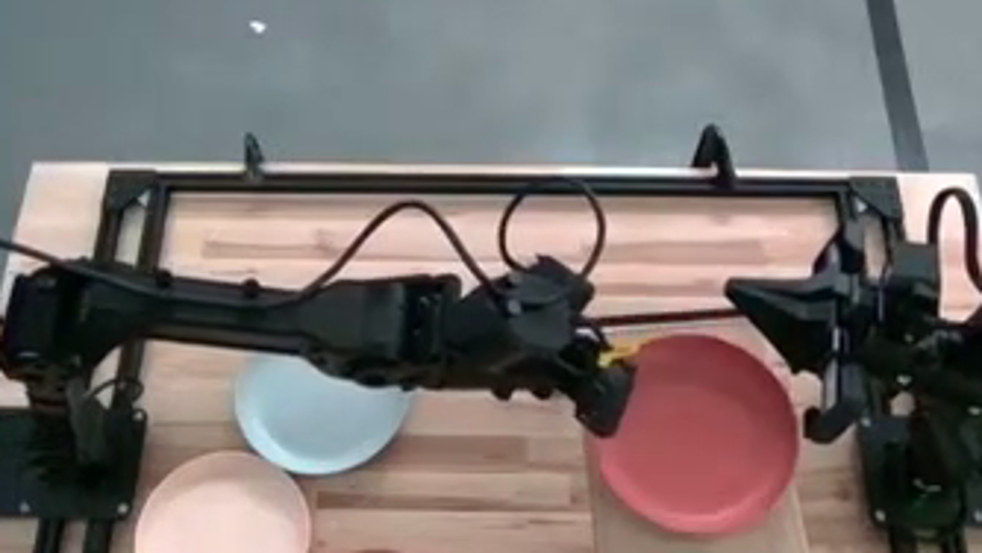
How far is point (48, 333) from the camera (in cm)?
68.5
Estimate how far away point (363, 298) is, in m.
0.694
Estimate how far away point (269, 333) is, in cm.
67.3
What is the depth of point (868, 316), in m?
0.657
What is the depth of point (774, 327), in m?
0.679
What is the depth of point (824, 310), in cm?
65.3
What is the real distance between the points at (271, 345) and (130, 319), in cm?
9.9
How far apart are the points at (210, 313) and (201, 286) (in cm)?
2.2
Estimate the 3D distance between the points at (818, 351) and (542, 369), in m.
0.216
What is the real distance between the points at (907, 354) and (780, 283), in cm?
9.8
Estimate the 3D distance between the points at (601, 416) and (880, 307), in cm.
21.8
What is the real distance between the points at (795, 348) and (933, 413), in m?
0.325
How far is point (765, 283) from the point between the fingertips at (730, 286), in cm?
2.5
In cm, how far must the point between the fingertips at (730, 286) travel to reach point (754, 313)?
2.5
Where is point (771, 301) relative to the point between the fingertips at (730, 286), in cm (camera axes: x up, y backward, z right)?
-1.1, 1.4, 2.6
